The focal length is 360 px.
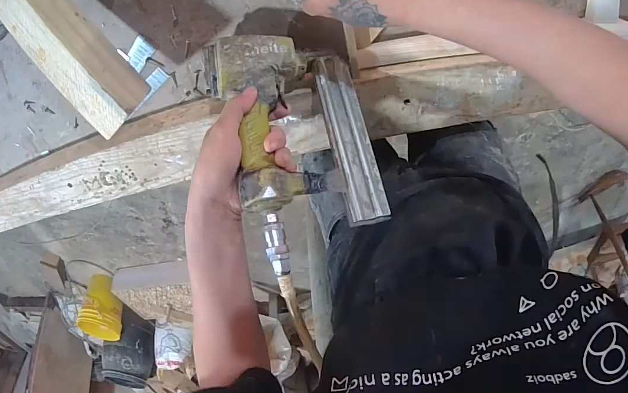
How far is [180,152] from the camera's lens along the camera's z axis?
47.0 cm

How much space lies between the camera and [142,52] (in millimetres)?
406

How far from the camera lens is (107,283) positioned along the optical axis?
7.014ft

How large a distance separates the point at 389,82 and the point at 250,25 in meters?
0.185

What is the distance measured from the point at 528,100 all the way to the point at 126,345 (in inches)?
111.27

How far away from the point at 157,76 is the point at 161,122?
0.206ft

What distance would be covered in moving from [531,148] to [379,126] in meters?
1.488

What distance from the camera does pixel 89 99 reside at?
321 mm

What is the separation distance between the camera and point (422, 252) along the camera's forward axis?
14.10 inches

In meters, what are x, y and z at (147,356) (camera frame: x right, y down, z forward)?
(-1.303, 1.204, 2.350)

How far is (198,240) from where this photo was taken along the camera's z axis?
33.2 cm

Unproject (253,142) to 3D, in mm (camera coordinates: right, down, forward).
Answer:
(-61, -53, 355)

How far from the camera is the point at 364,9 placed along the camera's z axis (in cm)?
28.5

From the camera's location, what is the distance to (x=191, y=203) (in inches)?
12.97

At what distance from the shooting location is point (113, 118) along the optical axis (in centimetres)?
33.6

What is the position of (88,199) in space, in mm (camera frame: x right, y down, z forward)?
(-383, 7, 522)
